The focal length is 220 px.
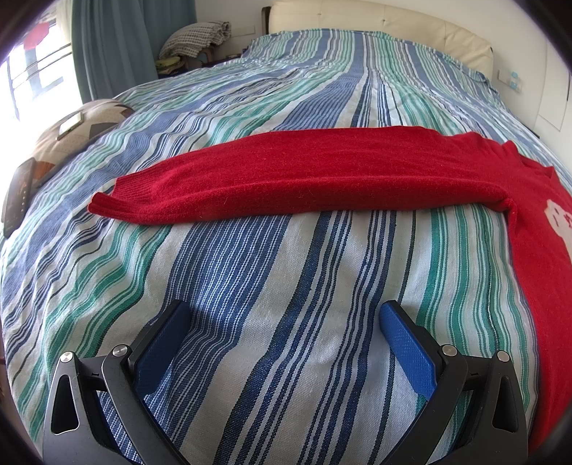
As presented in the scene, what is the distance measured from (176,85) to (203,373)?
2.496 ft

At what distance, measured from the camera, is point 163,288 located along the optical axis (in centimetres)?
9.8

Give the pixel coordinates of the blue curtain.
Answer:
(113, 45)

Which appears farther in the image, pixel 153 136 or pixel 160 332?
pixel 153 136

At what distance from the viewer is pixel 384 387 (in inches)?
2.45

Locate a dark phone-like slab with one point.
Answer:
(19, 197)

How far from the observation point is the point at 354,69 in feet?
2.062

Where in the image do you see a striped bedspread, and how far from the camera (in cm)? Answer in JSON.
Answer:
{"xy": [273, 274], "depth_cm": 9.6}

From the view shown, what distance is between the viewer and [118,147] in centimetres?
22.8

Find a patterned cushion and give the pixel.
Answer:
[77, 135]

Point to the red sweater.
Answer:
[316,175]

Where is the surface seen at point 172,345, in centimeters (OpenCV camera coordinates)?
(-4.6, 4.6, 7.4)

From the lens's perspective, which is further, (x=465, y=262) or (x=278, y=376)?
(x=465, y=262)

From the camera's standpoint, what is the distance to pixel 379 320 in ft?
0.277

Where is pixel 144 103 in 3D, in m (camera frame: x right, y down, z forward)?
(-0.337, -0.313, 0.392)

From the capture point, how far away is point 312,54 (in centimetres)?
91.0

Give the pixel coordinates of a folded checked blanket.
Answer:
(196, 38)

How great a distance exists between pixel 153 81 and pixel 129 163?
79.8cm

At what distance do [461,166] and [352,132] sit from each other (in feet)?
0.362

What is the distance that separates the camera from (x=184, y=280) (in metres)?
0.101

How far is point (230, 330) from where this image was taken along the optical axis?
0.277 feet

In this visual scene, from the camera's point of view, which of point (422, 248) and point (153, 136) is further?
point (153, 136)

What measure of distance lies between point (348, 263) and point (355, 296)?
17 mm
